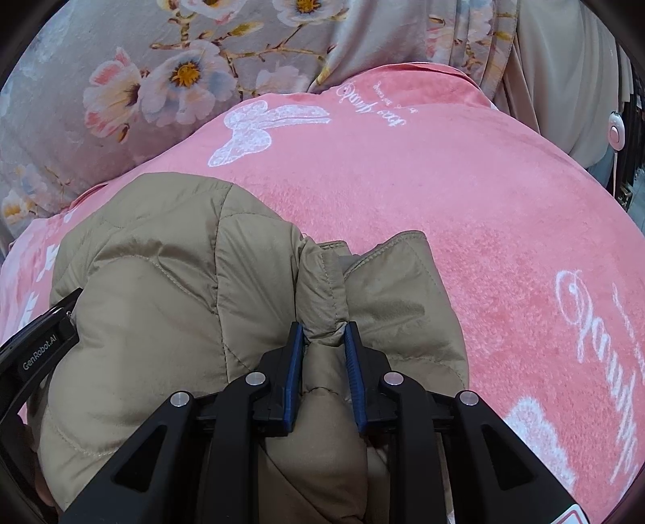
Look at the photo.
camera distance difference point (x=247, y=89) vs point (x=244, y=327): 345 mm
farther-by point (x=481, y=158) vs point (x=326, y=329): 129 mm
deeper object, point (x=247, y=392) vs point (x=268, y=339): point (x=268, y=339)
